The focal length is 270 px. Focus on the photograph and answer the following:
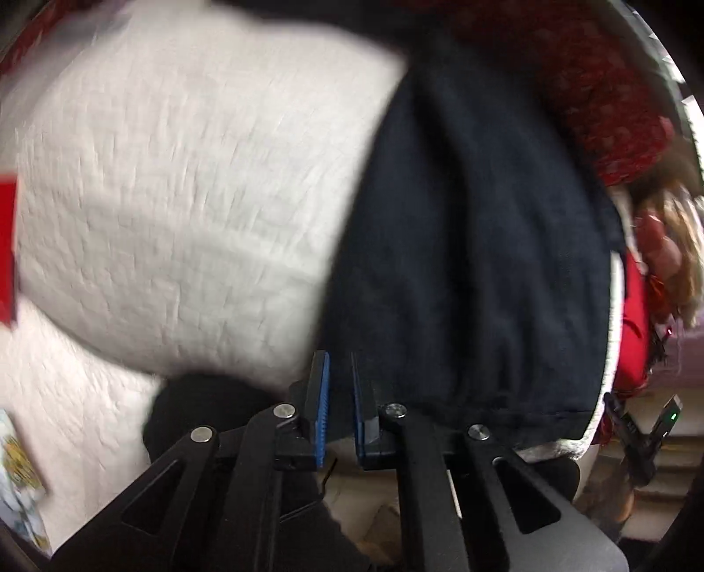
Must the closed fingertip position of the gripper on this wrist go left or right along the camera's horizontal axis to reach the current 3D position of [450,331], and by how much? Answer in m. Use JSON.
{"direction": "right", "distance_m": 0.079}

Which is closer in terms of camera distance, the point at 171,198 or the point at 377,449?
the point at 377,449

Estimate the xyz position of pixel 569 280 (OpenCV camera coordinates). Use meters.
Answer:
(0.214, -0.007, 0.185)

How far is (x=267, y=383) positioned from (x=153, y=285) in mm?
116

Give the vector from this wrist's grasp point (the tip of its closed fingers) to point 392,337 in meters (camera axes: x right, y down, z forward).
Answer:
(0.035, -0.002, 0.046)

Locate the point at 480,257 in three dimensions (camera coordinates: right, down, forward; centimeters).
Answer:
(10.4, -2.2, 18.0)

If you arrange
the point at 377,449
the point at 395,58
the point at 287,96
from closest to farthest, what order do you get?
the point at 377,449
the point at 287,96
the point at 395,58

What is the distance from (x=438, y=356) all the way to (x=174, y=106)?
12.44 inches

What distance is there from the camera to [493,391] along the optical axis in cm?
18.0

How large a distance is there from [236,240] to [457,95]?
0.26m

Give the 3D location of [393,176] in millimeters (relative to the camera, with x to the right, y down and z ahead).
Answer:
(42, -87, 196)

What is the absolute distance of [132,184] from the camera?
165 millimetres

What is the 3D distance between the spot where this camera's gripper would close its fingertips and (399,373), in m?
0.06

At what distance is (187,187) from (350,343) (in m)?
0.17

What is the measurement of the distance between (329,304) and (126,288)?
6.41 inches

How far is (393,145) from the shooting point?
202mm

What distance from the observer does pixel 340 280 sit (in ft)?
0.67

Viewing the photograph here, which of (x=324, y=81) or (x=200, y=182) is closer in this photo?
(x=200, y=182)

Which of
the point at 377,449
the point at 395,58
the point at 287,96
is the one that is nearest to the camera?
the point at 377,449

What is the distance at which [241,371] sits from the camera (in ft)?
0.62

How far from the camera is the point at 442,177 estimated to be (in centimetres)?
19.4

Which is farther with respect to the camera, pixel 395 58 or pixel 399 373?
pixel 395 58

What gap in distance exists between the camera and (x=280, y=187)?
0.20 meters

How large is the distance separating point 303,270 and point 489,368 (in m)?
0.16

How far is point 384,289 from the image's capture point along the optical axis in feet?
0.60

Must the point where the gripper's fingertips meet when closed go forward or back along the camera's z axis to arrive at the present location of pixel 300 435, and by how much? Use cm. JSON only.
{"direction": "back", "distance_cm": 6.2}

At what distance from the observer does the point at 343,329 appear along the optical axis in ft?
0.60
